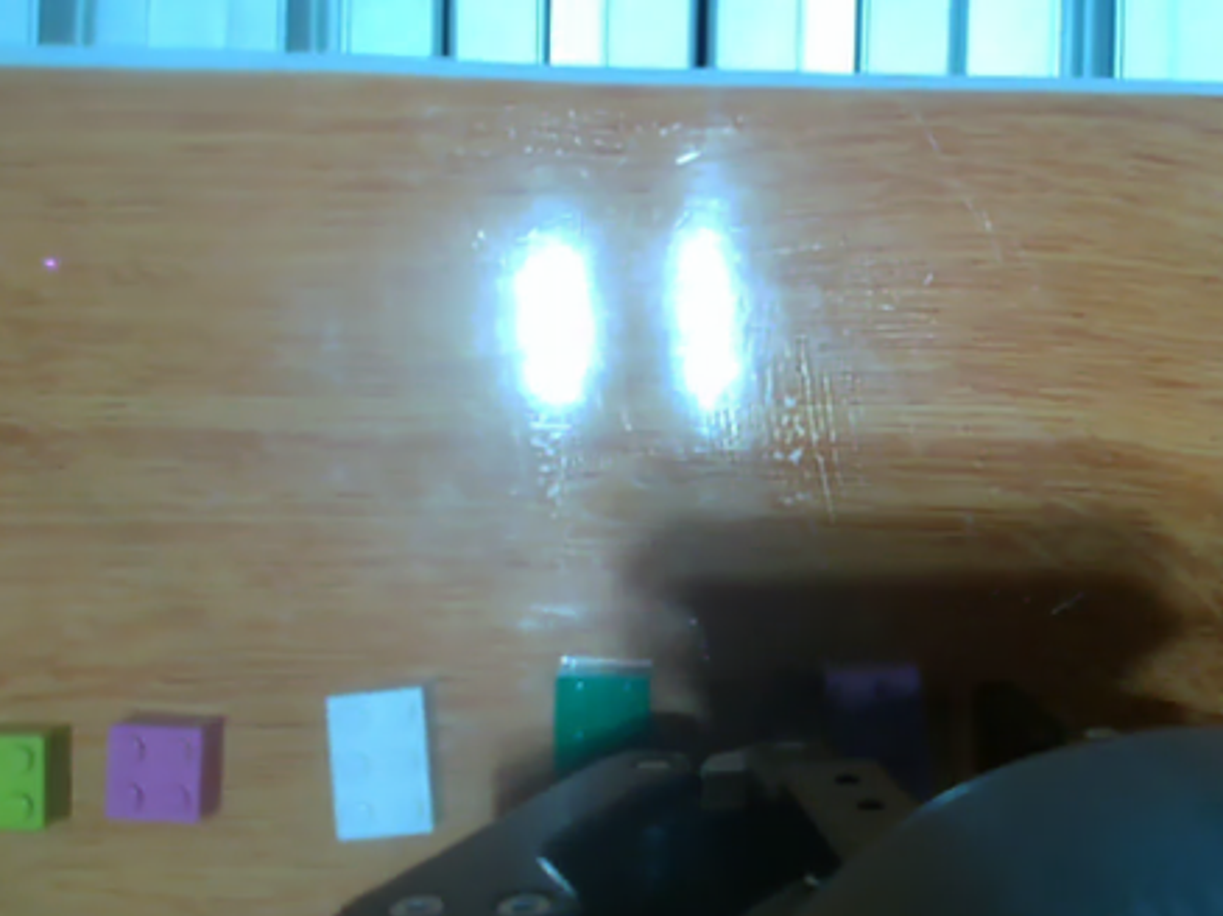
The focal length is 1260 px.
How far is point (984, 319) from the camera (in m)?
0.223
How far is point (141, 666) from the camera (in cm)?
22.2
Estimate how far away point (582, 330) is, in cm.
22.3
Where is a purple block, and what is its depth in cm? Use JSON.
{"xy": [166, 752], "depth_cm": 21.3}
